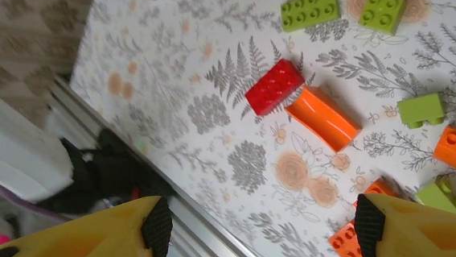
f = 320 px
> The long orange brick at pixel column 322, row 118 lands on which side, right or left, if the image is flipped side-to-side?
left
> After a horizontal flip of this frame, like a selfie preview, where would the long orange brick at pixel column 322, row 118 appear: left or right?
left
